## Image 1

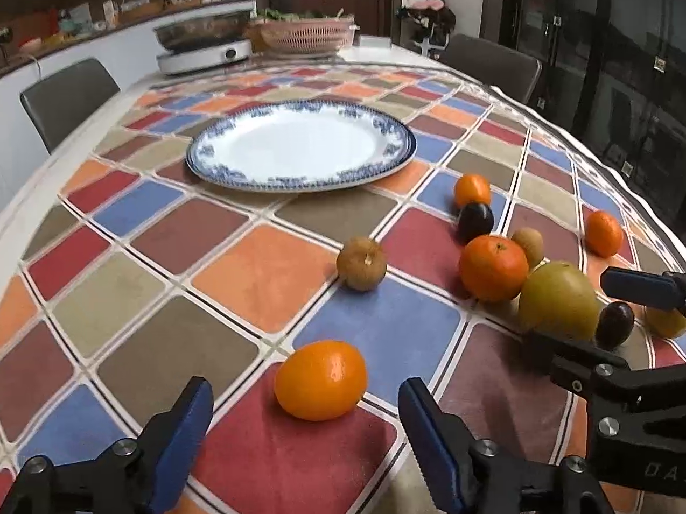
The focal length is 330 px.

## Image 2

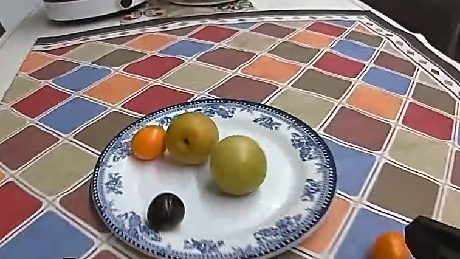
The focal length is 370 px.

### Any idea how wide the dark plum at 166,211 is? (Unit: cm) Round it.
Approximately 3 centimeters.

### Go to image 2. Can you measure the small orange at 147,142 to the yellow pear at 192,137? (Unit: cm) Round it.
Straight line: 5 centimeters.

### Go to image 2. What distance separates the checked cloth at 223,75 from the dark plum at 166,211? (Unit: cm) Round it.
About 28 centimeters.

